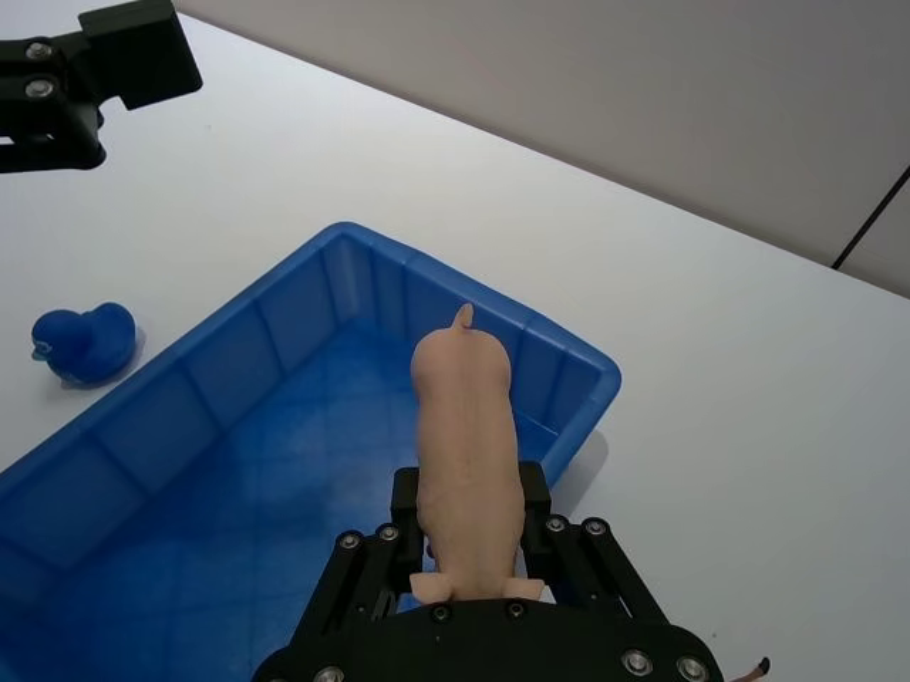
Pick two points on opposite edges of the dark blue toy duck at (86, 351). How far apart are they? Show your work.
Physical span ≈ 4.5 cm
Edge pixels: (81, 313), (91, 387)
Span in pixels = √((91 - 81)² + (387 - 313)²) = 75 px
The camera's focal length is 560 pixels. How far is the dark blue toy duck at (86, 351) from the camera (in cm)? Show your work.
Distance = focal length × physical span / span in pixels = 560 × 4.5 / 75 = 33.6 cm
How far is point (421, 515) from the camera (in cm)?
15.2
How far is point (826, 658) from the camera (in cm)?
25.3
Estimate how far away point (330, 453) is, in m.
0.302
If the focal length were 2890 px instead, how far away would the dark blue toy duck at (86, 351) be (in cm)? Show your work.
Distance = focal length × physical span / span in pixels = 2890 × 4.5 / 75 = 173.4 cm
